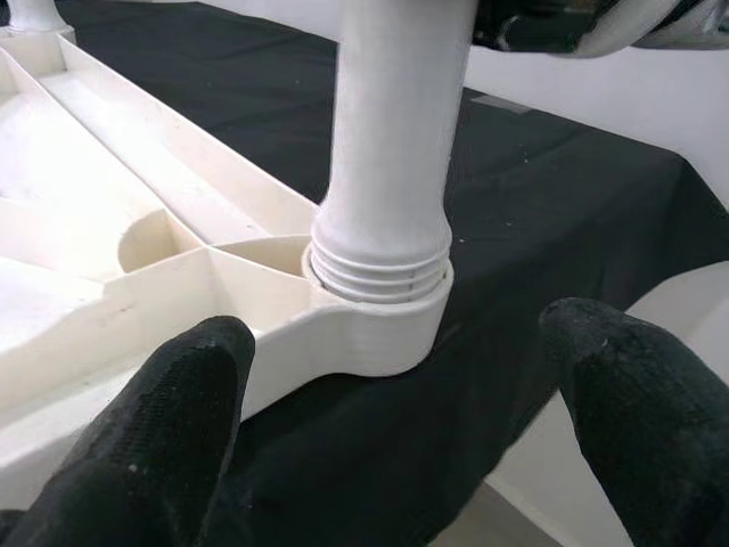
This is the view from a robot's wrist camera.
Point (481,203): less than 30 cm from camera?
no
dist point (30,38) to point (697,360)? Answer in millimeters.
585
